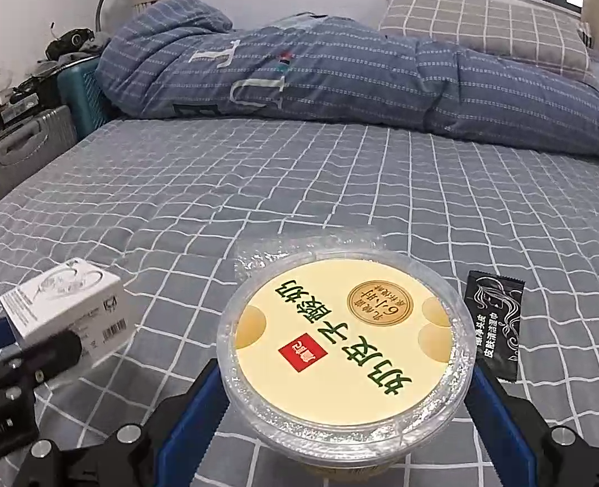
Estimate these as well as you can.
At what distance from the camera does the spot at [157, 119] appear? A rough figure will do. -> approx. 950 mm
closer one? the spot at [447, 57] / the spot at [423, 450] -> the spot at [423, 450]
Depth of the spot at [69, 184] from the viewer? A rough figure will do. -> approx. 621 mm
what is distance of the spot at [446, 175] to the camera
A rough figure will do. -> approx. 548 mm
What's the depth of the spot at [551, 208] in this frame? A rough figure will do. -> approx. 448 mm
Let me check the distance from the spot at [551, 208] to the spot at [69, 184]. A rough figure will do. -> approx. 927 mm
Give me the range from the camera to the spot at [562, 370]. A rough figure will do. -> approx. 216 mm
